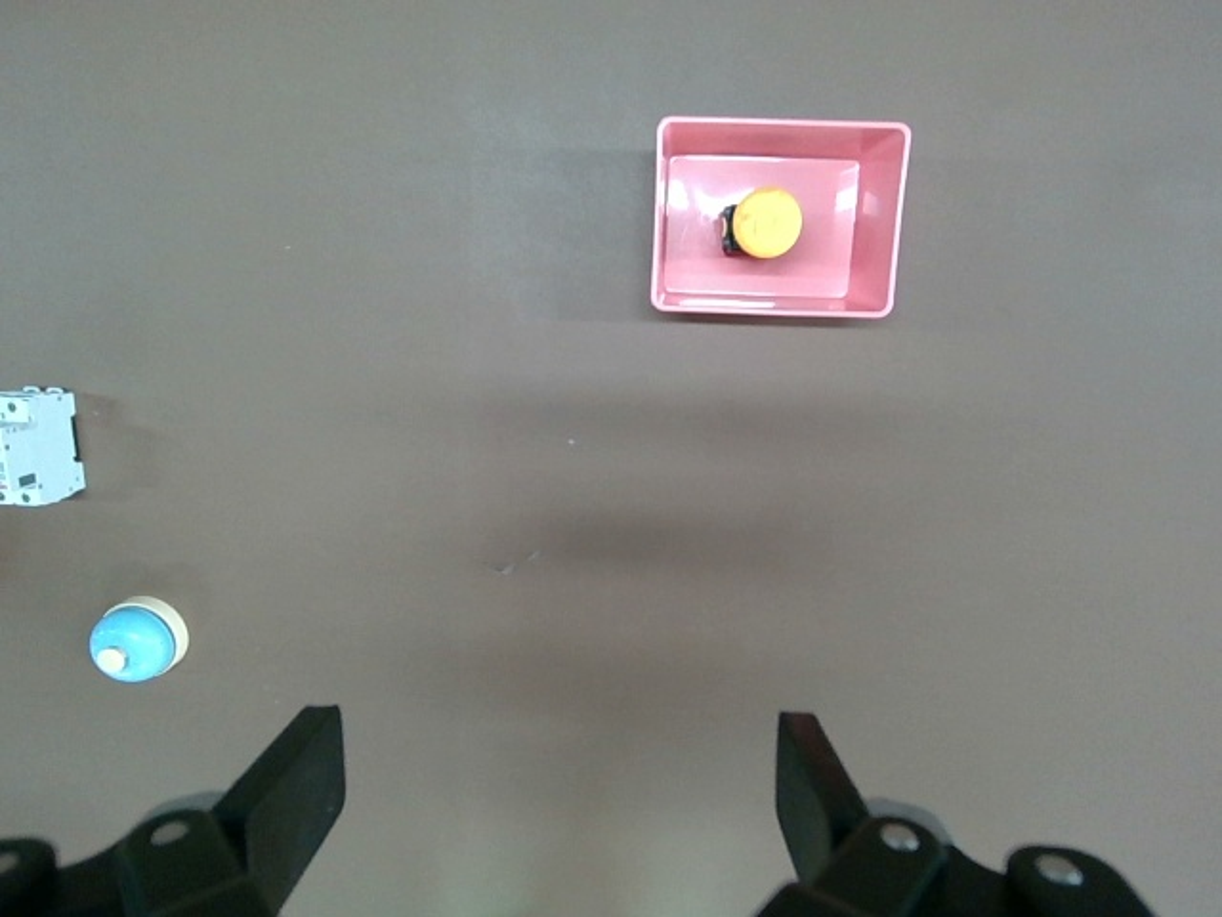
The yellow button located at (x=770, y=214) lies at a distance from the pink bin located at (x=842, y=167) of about 10.9 centimeters.
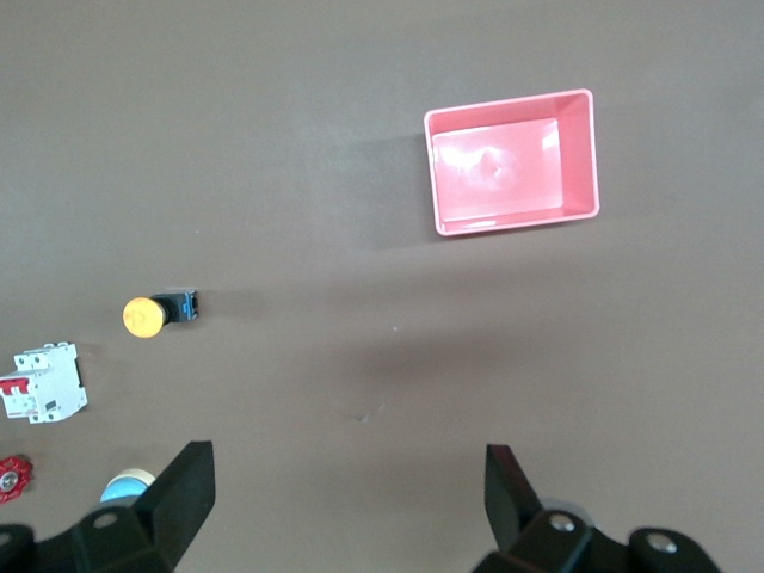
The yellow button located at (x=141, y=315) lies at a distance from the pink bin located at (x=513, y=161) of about 39.4 centimeters.
